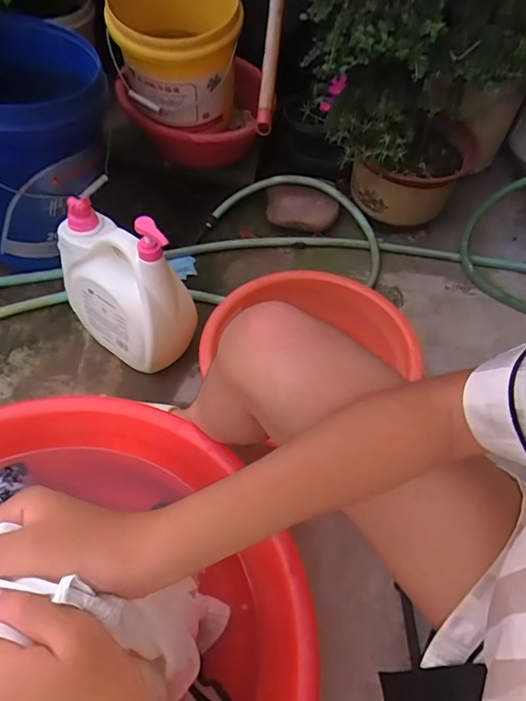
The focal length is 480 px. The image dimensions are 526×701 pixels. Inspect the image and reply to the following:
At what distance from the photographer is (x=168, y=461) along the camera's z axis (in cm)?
66.6

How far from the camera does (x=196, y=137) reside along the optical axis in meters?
1.069

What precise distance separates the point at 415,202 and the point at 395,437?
32.82 inches

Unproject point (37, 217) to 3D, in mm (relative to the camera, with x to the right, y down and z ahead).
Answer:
(-427, -252, 910)

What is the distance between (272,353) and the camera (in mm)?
369

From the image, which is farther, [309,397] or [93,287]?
[93,287]

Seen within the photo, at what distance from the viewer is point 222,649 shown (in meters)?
0.592

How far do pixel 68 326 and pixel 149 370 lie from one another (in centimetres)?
22.7

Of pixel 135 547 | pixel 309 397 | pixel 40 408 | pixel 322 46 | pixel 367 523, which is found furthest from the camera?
pixel 322 46

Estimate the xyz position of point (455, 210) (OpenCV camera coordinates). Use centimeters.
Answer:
(44.6, -32.5, 111.3)

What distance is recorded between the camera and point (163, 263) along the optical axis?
72.5cm

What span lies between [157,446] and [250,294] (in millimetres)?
331

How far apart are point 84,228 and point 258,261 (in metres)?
0.408

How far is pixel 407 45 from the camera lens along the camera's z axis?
30.71 inches

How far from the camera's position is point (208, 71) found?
39.04 inches

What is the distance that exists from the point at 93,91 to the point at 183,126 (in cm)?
22.0

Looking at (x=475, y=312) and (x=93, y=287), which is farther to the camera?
(x=475, y=312)

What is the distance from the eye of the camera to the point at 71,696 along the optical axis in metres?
0.215

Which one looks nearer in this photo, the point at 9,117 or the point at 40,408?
the point at 40,408

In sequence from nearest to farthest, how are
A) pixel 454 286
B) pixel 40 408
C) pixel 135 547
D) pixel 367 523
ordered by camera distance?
pixel 135 547, pixel 367 523, pixel 40 408, pixel 454 286

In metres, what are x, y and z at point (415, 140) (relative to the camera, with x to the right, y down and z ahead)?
(0.305, -0.419, 0.958)

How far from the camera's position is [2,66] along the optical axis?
37.18 inches

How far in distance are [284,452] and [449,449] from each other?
11.7 cm
